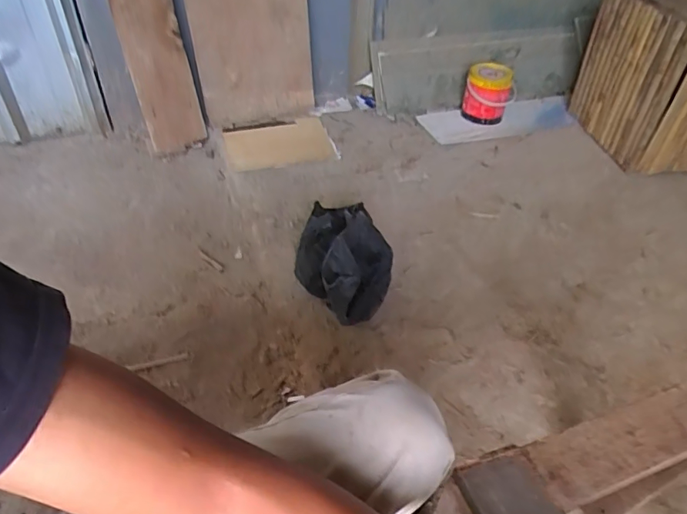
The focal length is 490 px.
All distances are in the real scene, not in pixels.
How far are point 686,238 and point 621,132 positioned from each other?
17.70 inches

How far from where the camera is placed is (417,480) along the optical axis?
381mm

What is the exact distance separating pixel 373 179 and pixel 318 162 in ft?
0.690

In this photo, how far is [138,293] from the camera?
118.3cm

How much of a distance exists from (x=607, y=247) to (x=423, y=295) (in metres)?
0.509

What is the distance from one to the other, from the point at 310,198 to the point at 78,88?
869 mm

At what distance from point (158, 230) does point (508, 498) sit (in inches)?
45.10

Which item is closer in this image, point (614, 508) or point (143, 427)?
point (143, 427)

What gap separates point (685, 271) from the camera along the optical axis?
118.0 centimetres

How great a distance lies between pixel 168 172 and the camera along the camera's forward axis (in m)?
1.641

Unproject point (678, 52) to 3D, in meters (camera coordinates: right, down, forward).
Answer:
(0.911, -0.555, 1.329)

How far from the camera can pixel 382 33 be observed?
1820 mm

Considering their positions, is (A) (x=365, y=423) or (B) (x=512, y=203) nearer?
(A) (x=365, y=423)

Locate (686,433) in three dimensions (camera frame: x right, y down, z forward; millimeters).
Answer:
(332, 171, 474)

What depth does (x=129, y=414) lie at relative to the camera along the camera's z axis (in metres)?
0.270

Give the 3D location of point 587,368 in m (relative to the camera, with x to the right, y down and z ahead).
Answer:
(0.491, 0.226, 0.986)

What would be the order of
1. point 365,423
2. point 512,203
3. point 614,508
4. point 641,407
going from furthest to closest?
point 512,203 > point 614,508 > point 641,407 > point 365,423

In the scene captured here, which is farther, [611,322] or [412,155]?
[412,155]

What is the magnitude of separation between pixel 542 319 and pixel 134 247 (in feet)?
3.372

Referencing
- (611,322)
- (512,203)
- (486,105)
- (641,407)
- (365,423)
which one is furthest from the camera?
(486,105)

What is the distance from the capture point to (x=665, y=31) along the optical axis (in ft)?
4.512

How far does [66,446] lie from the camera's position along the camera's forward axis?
0.793 ft

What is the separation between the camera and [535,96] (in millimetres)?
1905
